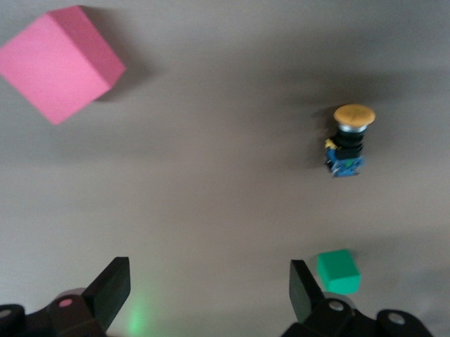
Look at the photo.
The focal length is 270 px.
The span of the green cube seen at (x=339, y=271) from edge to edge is 6.3 cm.
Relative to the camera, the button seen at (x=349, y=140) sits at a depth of 29.4 cm.
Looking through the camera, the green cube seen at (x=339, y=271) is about 42.3 cm away.
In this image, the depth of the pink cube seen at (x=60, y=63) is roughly 19.5 cm.
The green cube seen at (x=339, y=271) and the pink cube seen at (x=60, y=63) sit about 44.0 cm from each other.
